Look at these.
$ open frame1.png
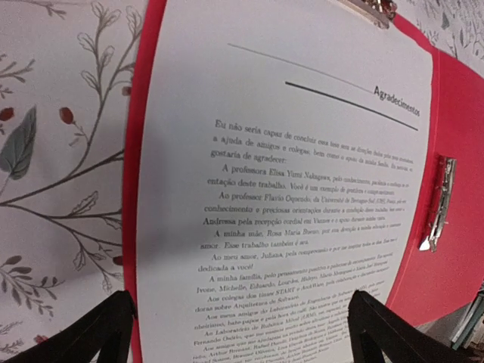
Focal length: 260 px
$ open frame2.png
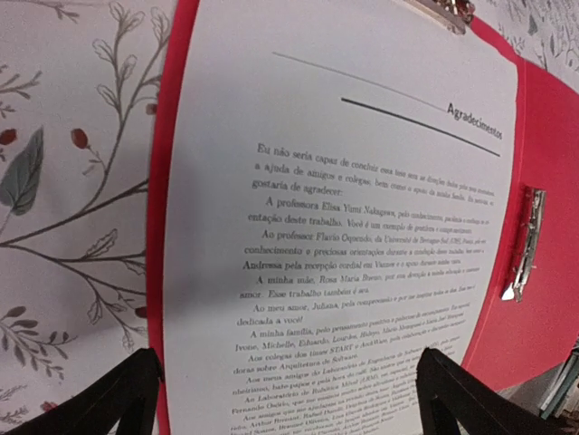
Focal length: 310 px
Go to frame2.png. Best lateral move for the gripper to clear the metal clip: left.
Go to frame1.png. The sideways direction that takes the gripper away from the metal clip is left.
